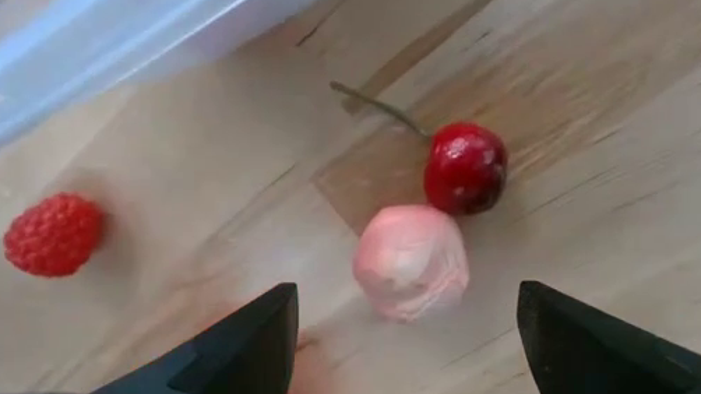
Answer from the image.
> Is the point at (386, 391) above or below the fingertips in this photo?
below
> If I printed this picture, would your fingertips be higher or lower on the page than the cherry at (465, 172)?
lower
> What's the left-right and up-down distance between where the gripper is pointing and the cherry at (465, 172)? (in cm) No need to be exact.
1 cm to the right, 3 cm up
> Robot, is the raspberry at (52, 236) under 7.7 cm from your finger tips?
nope
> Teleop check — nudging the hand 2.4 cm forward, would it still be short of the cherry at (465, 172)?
nope
